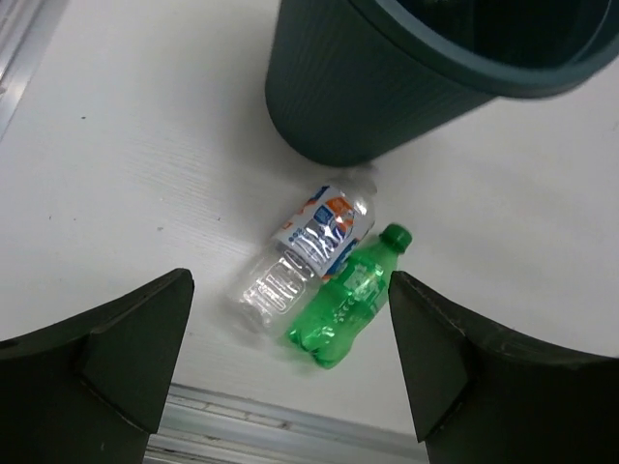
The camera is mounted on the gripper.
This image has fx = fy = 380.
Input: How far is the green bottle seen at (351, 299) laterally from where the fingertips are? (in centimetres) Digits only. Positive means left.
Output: -5.0
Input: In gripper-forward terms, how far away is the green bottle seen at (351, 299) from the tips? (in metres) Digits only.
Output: 0.093
